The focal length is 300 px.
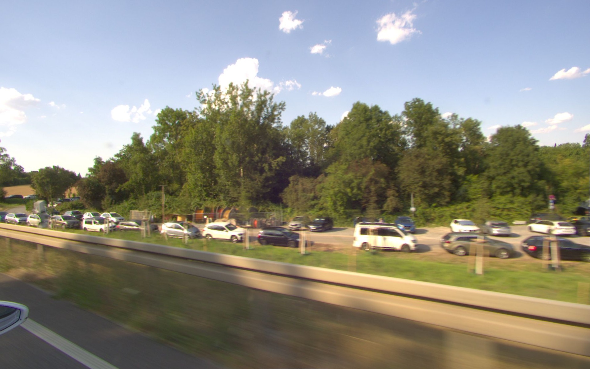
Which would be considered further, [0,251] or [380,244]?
[380,244]

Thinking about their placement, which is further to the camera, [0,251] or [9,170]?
[9,170]

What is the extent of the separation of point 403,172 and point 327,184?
37.6 ft

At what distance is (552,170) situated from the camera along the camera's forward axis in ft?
140

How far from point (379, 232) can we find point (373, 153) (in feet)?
75.0

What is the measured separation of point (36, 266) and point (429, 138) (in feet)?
175

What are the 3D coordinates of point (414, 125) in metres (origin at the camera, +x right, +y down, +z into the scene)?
(19.44, -10.18, 49.37)

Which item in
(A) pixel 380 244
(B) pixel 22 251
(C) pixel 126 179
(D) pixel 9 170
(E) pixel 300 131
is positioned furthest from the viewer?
(D) pixel 9 170

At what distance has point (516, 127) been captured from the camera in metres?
48.9

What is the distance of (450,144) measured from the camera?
4161cm

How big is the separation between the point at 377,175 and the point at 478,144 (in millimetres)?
23082

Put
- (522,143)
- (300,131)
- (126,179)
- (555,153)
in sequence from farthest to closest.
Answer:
1. (300,131)
2. (126,179)
3. (555,153)
4. (522,143)

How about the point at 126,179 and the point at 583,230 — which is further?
the point at 126,179

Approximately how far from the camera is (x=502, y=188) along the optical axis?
4164 cm

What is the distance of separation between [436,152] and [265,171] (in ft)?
82.6

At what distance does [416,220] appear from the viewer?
38.8 meters

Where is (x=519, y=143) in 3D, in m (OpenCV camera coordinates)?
(30.64, -6.14, 41.30)

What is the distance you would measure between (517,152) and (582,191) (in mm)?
10339

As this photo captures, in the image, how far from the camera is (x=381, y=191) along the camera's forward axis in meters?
39.4

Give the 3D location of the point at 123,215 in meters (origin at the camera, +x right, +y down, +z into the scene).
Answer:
(-26.53, 3.75, 46.67)

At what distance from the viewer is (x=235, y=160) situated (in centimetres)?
4337

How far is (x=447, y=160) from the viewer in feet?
142

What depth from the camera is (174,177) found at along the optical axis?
5537cm
